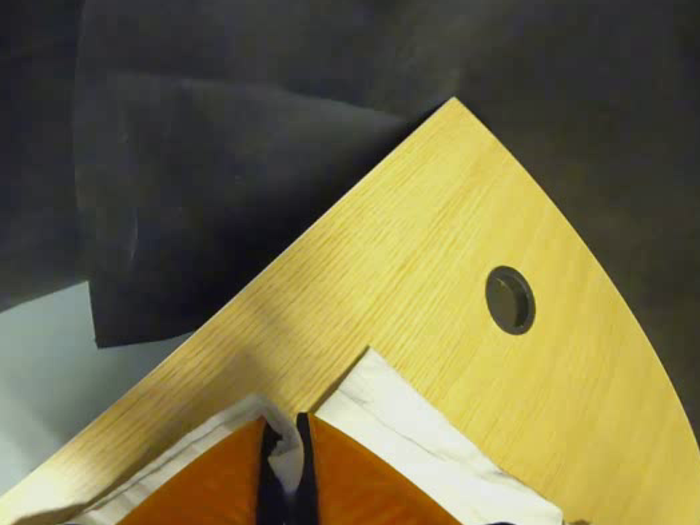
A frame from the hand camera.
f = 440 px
the white trousers near x=476, y=486 depth value	0.26 m
the spot at x=377, y=513 depth estimate	0.08 m
depth order the spot at x=532, y=50 vs the spot at x=107, y=402 - farther	the spot at x=107, y=402
the spot at x=416, y=456 z-depth	0.24 m
point-to-point distance the white trousers near x=476, y=486–the spot at x=416, y=456	0.07 m
closest to lens, the spot at x=271, y=75 or the spot at x=107, y=238	the spot at x=271, y=75
range to the spot at x=380, y=0	0.27 m
the spot at x=380, y=0 ↔ the spot at x=107, y=238 distance	0.42 m
